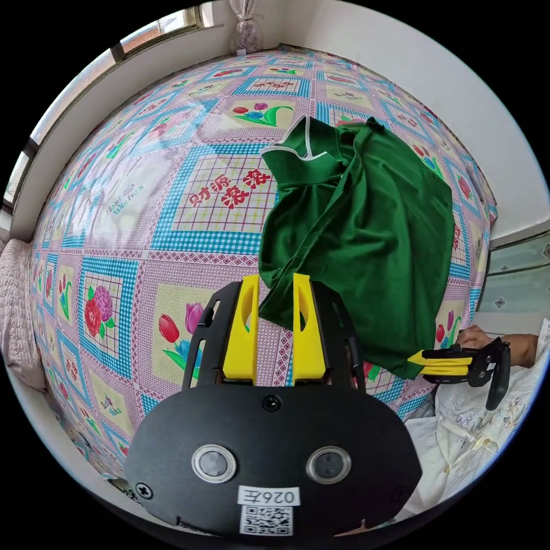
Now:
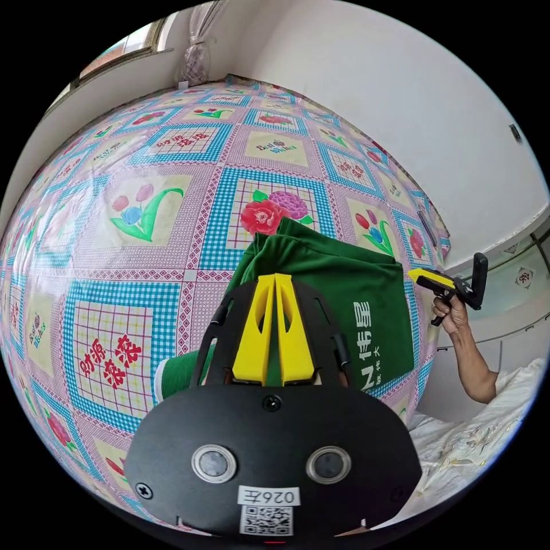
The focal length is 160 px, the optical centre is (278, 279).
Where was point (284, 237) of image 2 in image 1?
moved
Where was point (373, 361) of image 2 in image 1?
hidden
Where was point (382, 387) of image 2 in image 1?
hidden
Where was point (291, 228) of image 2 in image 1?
moved
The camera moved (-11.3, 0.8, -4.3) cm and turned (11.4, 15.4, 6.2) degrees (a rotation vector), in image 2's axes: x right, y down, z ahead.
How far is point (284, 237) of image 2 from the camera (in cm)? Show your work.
Same point in image 1: it moved, so can't triangulate
Depth ≈ 21.9 cm
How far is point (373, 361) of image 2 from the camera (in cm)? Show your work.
Same point in image 1: hidden, so can't triangulate
Depth ≈ 20.9 cm
